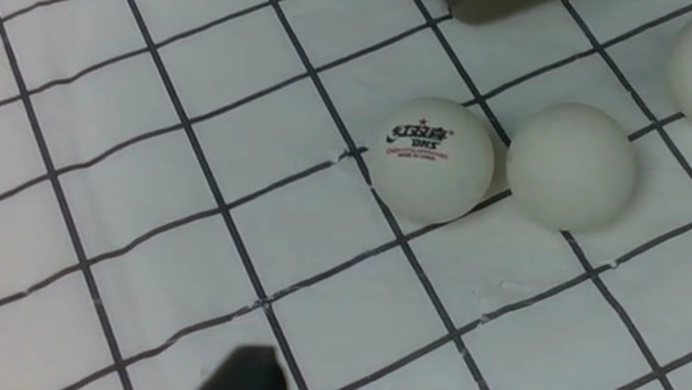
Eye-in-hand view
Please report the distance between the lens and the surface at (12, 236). 406 mm.
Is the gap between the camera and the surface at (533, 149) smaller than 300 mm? No.
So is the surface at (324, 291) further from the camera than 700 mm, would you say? No.
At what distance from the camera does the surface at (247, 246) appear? 391 mm.
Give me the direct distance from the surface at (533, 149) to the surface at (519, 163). 7 mm.
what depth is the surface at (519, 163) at 360 mm.
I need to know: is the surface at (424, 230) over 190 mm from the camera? Yes.
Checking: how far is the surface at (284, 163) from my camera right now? 407 mm.
